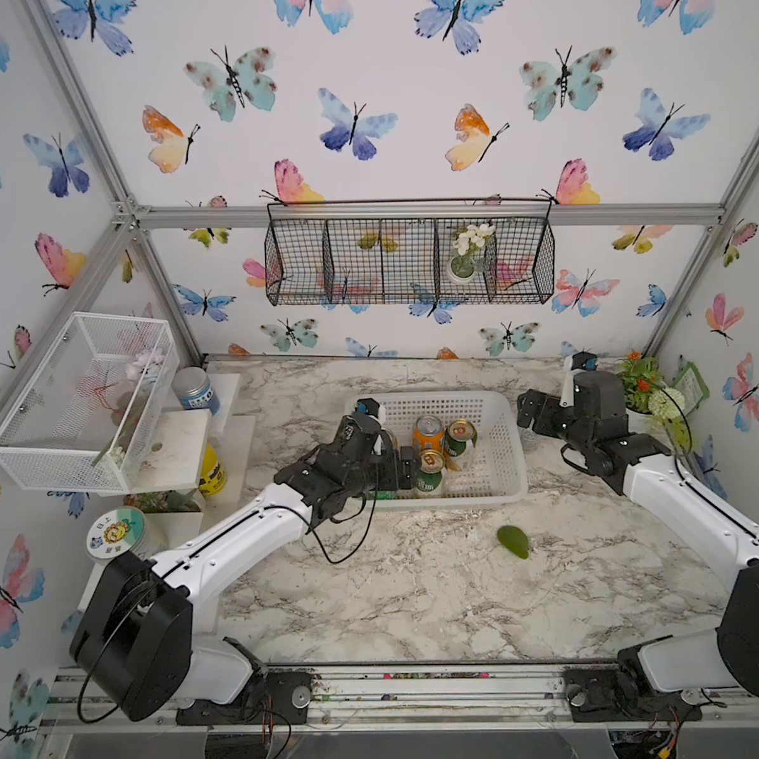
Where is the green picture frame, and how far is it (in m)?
(691, 382), 1.104 m
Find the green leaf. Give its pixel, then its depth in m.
(516, 542), 0.911 m
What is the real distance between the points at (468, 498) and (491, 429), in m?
0.162
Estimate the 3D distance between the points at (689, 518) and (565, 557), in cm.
42.1
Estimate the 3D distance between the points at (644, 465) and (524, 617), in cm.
39.9
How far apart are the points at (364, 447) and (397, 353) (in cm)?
63.7
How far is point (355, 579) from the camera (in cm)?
87.8
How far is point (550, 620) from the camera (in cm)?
83.2
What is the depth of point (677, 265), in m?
1.065
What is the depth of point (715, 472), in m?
1.030
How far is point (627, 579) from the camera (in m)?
0.879
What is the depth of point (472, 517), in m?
0.956
